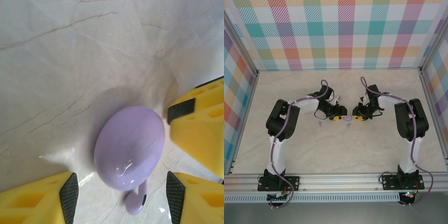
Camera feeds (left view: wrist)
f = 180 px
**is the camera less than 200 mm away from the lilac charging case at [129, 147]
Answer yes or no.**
yes

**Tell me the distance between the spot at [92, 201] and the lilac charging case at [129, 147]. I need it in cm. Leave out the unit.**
4.5

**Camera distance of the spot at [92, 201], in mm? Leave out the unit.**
111

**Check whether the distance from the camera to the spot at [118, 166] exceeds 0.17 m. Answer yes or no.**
no

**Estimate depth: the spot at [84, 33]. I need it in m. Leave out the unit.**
0.078

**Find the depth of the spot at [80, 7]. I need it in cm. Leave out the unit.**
7.4

